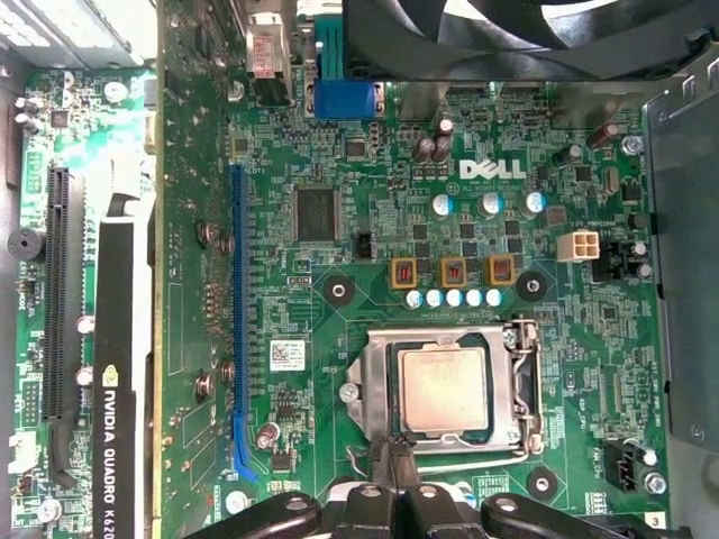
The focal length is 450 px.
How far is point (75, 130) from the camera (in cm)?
17.0
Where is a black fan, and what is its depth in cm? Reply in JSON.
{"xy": [528, 34], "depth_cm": 12.0}
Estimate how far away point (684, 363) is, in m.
0.175
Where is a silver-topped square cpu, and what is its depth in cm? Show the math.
Position in the image: (444, 387)
Edge pixels: (400, 392), (485, 390)
Size in the image = sqrt((485 - 400)^2 + (392 - 390)^2) = 85 px
Physical size: about 3.2 cm
Distance from the camera = focal length * physical size / size in the image = 450 * 3.2 / 85 = 16.9 cm
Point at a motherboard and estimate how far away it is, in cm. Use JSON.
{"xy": [371, 191], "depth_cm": 17.4}
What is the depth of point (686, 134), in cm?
17.1
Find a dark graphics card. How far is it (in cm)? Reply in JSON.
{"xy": [121, 372], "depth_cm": 9.7}
